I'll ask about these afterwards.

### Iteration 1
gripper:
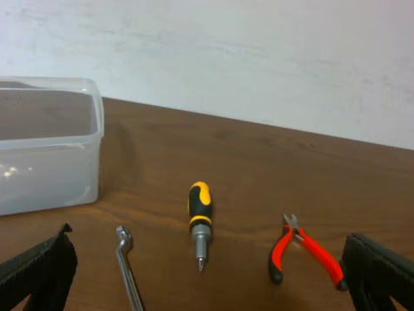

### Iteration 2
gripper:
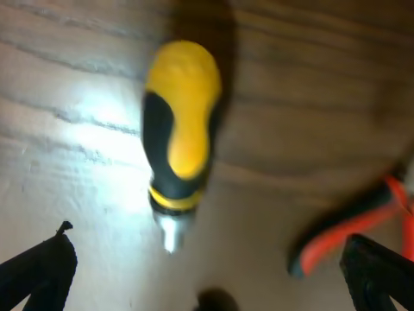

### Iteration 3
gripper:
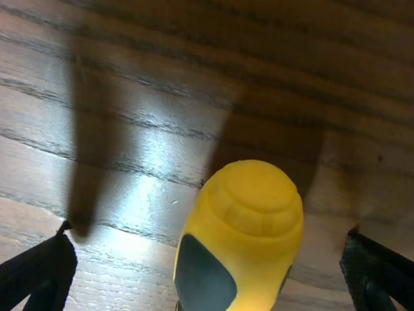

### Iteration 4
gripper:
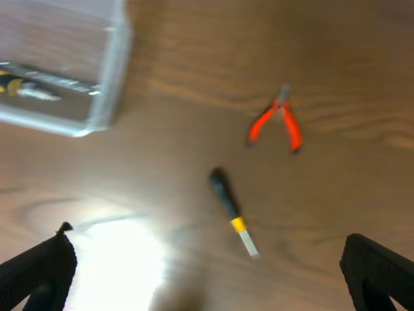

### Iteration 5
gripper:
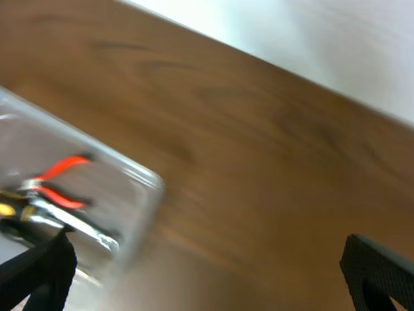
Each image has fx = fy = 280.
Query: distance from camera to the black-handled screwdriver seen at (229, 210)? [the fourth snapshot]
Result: 16.7 in
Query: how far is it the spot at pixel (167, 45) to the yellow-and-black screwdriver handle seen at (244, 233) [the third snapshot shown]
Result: 1.8 in
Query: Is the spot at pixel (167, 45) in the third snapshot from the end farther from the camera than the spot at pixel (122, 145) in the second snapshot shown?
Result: no
